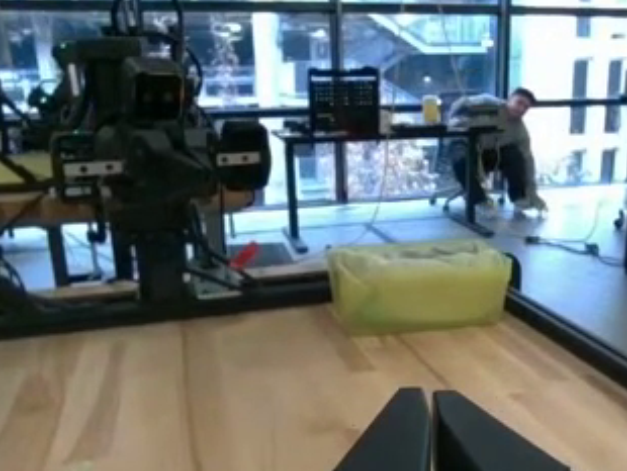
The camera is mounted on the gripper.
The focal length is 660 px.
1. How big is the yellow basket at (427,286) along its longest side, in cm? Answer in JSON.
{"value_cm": 18.1}
